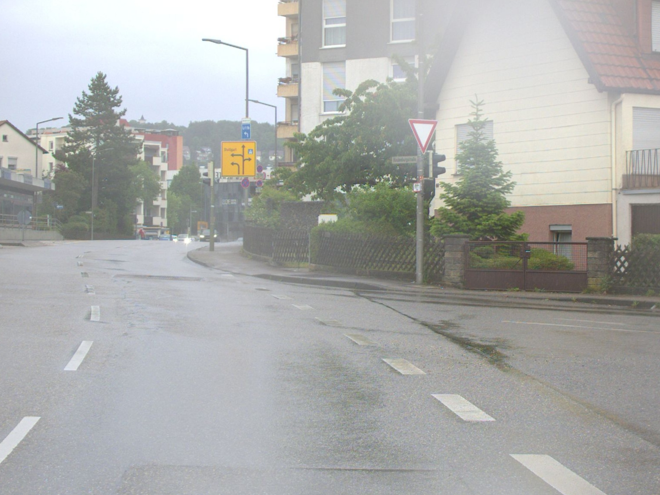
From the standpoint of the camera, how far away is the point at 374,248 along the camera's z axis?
33750mm

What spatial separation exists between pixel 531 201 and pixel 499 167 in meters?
3.71

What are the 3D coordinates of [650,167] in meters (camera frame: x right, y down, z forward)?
(7.08, -1.76, 32.68)

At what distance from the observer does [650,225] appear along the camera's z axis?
106 feet

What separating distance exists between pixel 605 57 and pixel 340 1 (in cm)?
3328

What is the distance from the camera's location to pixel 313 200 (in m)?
52.9

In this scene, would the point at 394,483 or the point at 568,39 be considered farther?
the point at 568,39

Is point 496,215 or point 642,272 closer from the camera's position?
point 642,272

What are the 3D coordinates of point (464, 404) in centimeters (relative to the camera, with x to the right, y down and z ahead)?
(110, 128, 1213)

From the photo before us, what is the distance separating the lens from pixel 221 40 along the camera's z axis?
62533 millimetres

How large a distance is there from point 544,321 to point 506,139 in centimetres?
1165

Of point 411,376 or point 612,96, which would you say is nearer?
point 411,376

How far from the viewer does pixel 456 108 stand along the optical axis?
38.6m

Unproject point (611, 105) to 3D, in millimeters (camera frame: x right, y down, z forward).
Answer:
(6278, -3142, 32995)

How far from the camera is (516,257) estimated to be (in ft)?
103

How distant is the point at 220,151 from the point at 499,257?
105 ft

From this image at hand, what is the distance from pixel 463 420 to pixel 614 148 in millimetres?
22381

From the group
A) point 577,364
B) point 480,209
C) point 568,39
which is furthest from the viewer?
point 568,39

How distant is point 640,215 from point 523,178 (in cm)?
424

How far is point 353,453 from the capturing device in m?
9.75

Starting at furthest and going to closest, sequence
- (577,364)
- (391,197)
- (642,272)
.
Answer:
(391,197) → (642,272) → (577,364)

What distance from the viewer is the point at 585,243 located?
96.3 feet

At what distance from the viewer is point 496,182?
32.1 metres
